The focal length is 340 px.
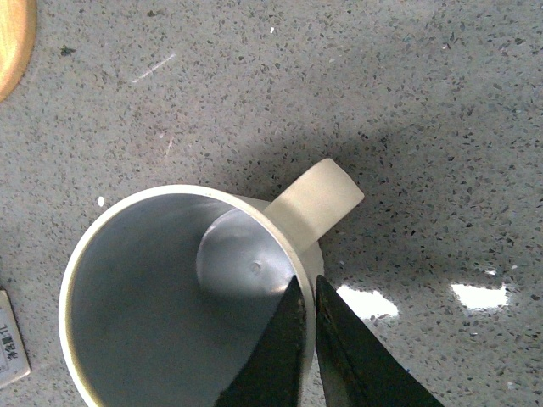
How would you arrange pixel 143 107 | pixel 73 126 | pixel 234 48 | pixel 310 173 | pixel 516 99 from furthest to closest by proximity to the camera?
pixel 73 126 > pixel 143 107 > pixel 234 48 > pixel 516 99 > pixel 310 173

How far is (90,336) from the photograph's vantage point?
113 mm

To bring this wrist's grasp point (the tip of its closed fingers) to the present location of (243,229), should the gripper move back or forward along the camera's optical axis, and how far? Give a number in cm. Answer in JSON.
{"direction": "forward", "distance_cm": 7.5}

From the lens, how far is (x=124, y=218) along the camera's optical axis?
0.111 metres

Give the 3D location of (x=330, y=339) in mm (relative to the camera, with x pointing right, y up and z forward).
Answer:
(14, -31, 80)

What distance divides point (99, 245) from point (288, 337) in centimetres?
7.4

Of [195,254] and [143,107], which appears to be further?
[143,107]

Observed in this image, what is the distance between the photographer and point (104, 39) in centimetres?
23.4

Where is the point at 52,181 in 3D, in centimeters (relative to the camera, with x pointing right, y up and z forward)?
(-16.7, 1.9, 25.4)

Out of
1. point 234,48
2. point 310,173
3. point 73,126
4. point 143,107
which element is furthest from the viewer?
point 73,126

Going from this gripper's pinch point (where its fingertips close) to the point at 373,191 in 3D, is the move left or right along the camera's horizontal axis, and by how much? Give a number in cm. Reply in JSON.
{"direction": "right", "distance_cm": 4.5}

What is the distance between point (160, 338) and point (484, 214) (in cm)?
15.5

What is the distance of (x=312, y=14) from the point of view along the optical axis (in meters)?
0.184

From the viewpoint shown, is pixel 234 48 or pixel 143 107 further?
pixel 143 107

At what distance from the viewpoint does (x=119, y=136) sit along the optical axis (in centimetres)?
23.1

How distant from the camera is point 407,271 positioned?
16.9 centimetres

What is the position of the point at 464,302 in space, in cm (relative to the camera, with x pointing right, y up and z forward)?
(9.2, -4.6, 16.1)

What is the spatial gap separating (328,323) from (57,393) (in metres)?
0.274

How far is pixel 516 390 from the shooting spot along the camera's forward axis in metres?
0.154

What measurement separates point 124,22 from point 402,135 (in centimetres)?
19.8

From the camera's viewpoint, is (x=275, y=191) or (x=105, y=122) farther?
(x=105, y=122)

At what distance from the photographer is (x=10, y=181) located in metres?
0.271

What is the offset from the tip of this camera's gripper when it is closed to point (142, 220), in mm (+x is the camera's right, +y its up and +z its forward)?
(-54, 18, 20)

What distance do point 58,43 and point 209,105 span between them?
0.143 m

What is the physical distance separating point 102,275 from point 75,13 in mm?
225

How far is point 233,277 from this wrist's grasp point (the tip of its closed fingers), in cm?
8.4

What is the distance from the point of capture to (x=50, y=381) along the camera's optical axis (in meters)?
0.257
